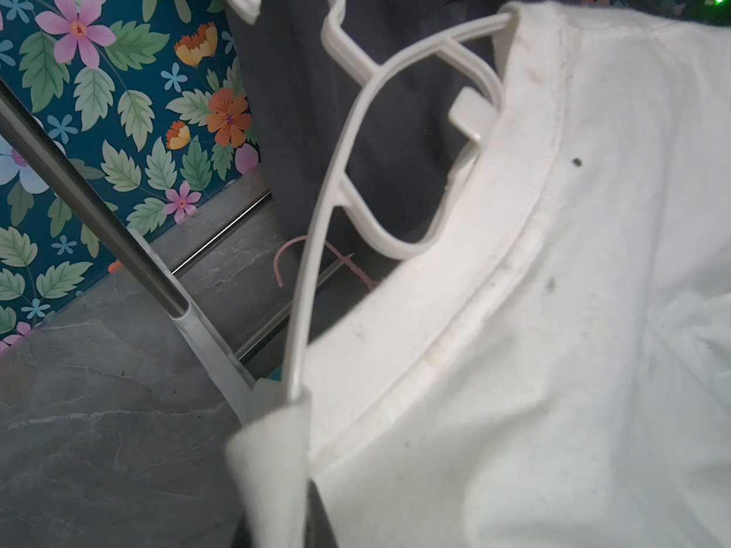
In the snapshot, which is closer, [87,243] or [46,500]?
[46,500]

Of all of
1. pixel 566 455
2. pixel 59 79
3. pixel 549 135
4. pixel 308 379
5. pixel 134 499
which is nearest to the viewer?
pixel 308 379

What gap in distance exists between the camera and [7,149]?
0.38 metres

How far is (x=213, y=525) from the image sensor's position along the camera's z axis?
1.068 feet

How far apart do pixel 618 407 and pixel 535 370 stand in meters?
0.03

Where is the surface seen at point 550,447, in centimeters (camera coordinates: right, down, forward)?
(4.7, 4.3, 11.5)

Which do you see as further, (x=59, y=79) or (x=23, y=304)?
(x=23, y=304)

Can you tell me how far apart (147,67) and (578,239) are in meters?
0.51

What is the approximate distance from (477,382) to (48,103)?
1.717ft

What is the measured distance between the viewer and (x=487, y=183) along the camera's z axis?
0.12m

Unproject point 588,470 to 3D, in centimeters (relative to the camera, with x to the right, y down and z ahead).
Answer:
(5.9, 5.1, 12.1)

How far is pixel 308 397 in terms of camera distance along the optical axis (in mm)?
89

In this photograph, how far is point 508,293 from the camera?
119 mm

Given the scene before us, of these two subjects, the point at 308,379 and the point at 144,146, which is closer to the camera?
the point at 308,379

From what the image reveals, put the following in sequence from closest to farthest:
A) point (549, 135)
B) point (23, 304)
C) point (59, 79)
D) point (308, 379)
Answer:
point (308, 379)
point (549, 135)
point (59, 79)
point (23, 304)

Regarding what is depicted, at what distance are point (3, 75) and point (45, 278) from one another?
0.25 m

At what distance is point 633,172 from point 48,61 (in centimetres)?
52.1

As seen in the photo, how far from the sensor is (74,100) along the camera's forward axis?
405mm

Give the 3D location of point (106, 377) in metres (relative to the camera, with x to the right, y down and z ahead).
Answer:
(-0.309, 0.116, 0.416)

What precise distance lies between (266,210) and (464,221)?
465mm

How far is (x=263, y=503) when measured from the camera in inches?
2.78

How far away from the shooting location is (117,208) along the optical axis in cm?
49.8

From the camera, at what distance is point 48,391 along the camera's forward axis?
0.41 m
